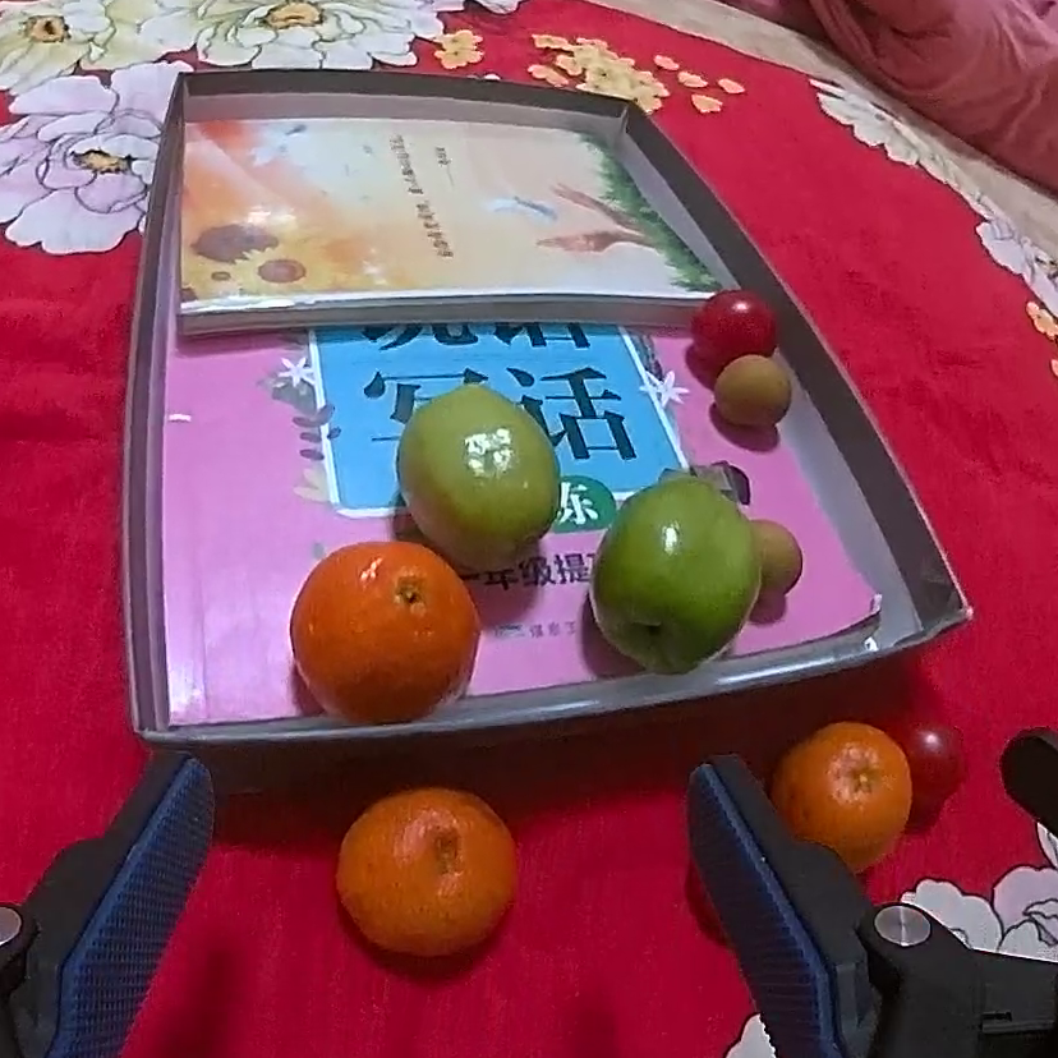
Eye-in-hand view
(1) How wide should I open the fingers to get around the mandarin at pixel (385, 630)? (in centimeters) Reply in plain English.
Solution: A gripper closing on the mandarin at pixel (385, 630) needs an opening of about 4.1 cm.
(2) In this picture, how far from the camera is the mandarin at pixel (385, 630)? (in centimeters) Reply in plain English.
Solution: Measured from the camera, the mandarin at pixel (385, 630) is 15.6 cm away.
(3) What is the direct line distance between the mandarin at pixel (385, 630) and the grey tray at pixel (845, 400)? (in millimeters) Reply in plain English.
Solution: Between the mandarin at pixel (385, 630) and the grey tray at pixel (845, 400), the distance is 190 mm.
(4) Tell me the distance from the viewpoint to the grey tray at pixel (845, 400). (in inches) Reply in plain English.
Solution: The camera is separated from the grey tray at pixel (845, 400) by 9.8 in.
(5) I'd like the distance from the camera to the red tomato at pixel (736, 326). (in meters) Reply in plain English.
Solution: The estimated depth of the red tomato at pixel (736, 326) from the camera is 0.262 m.
